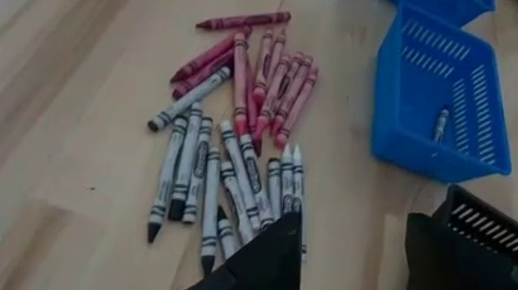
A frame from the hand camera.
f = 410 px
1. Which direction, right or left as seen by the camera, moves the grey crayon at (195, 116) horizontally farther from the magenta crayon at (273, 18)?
left
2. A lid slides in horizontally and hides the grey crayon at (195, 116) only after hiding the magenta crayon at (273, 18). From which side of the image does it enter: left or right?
right
